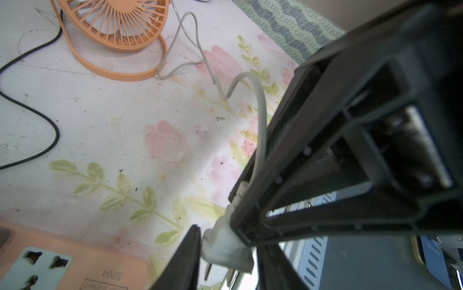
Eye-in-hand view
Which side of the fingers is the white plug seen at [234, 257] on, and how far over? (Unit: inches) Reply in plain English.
In the left-right direction, the white plug seen at [234, 257] is displaced from the claw by 0.1 inches to the right.
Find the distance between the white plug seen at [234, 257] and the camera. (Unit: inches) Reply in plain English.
The distance between the lens and the white plug seen at [234, 257] is 3.2 inches.
